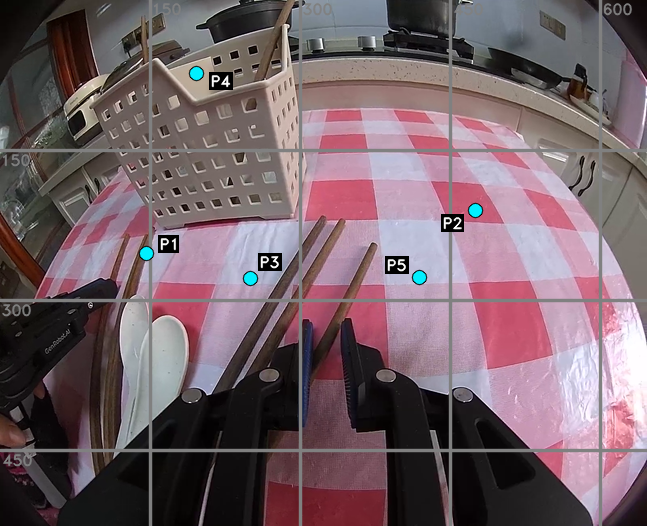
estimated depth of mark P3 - 16 cm.
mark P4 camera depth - 13 cm.
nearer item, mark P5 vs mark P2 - Mark P5.
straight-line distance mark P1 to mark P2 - 30 cm.
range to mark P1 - 19 cm.
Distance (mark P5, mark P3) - 11 cm.
